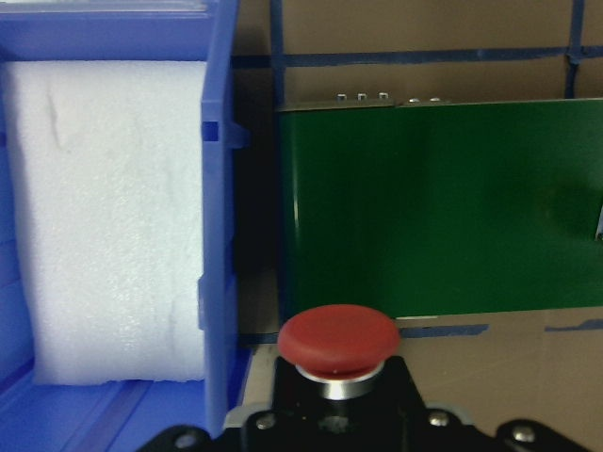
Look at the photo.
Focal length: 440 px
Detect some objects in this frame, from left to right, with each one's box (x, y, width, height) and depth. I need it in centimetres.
blue plastic bin: [0, 0, 246, 452], 32.6 cm
white foam block: [3, 61, 202, 323], 33.6 cm
green panel: [280, 101, 323, 215], 30.7 cm

